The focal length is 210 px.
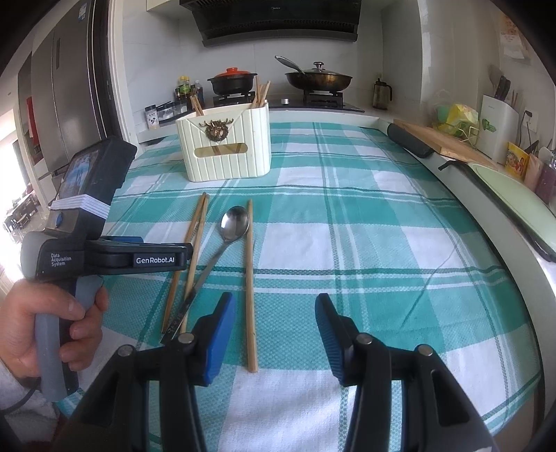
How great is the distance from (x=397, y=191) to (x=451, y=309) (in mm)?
235

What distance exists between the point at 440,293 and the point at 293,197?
0.238 m

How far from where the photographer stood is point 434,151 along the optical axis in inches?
13.28

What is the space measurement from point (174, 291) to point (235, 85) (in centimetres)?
100.6

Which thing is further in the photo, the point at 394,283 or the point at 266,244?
the point at 266,244

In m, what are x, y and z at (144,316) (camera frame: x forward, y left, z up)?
(0.169, 0.125, -0.073)

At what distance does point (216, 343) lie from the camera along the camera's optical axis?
78 mm

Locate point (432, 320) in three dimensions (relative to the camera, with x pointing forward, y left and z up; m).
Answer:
(0.148, -0.147, -0.074)

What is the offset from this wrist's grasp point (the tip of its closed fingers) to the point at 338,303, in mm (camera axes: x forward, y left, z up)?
(49, -56, -19)

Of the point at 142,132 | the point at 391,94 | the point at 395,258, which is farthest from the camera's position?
the point at 391,94

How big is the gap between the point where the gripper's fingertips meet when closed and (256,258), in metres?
0.098

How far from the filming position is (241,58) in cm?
93.4

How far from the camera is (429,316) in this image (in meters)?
0.152

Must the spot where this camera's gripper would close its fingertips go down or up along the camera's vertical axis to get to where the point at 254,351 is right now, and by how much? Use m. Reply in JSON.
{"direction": "down", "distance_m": 0.047}

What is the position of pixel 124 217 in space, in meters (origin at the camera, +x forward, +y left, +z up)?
(0.309, 0.265, 0.041)

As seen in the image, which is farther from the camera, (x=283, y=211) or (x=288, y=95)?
(x=288, y=95)

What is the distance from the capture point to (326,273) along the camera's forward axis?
0.204 m

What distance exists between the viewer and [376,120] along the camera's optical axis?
643mm

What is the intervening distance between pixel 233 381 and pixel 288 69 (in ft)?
4.623

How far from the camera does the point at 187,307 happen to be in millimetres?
179

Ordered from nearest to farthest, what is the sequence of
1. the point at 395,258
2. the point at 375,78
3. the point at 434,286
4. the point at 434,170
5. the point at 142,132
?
the point at 434,286 < the point at 395,258 < the point at 434,170 < the point at 142,132 < the point at 375,78

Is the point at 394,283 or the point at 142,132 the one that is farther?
the point at 142,132

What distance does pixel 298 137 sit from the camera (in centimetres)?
56.5

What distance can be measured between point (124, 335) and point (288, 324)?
15.6 cm

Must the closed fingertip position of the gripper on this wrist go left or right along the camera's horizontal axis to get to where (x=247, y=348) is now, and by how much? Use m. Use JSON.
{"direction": "left", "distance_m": 0.021}

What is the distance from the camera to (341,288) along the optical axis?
19.0cm
